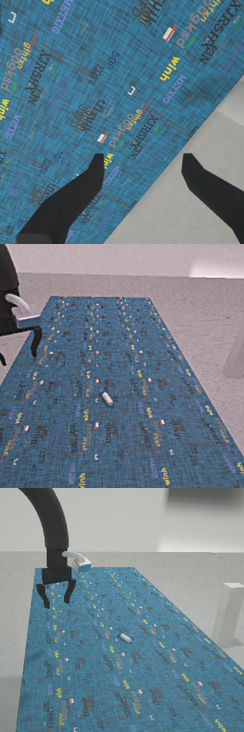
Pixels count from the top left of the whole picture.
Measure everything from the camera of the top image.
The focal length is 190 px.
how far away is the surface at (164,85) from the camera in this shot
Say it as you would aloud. Two hundred forty-two millimetres.
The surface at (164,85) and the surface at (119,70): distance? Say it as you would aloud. Sixty millimetres.
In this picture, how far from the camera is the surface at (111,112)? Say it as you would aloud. Two hundred fifty-five millimetres.
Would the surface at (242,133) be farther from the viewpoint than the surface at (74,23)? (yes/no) Yes.
